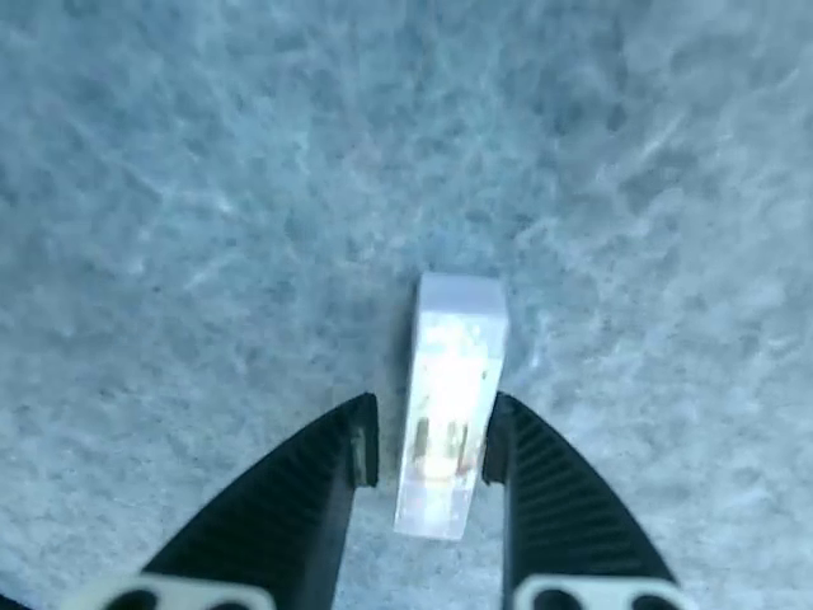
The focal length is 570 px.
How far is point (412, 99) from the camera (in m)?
0.090
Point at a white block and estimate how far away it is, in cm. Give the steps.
Pixel: (447, 383)
Opposite edges: (408, 402), (490, 411)
Size in the image = √((490 − 408)² + (411 − 402)²) = 82 px
Physical size ≈ 1.6 cm
Distance = focal length × physical size / size in the image = 570 × 1.6 / 82 = 11.1 cm
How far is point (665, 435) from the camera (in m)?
0.125
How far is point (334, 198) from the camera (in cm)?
10.0
